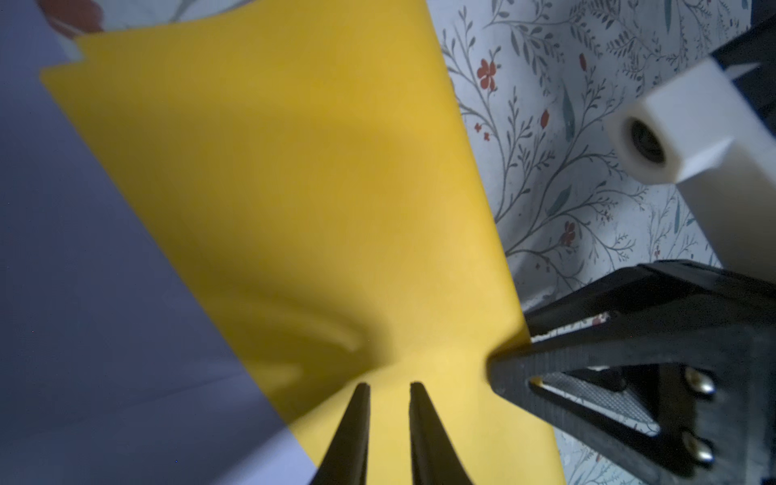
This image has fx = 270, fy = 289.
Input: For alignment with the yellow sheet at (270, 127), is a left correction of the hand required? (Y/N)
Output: Y
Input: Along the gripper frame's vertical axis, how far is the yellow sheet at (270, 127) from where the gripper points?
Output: up: 3.1 inches
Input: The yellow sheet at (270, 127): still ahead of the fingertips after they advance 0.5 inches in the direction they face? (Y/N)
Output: Y
